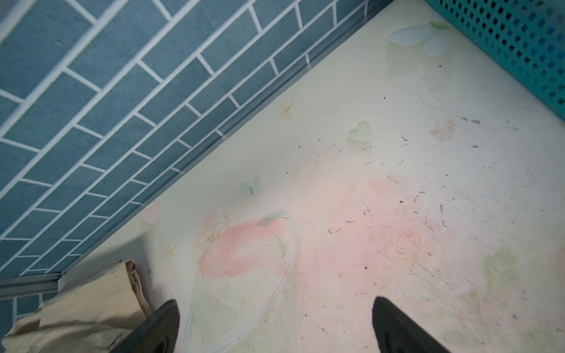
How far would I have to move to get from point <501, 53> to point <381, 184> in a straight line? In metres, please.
It's about 0.199 m.
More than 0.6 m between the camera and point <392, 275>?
Nope.
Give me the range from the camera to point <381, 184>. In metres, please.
Point <381, 184> sits about 0.274 m away.
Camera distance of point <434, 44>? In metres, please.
I'd estimate 0.288 m.
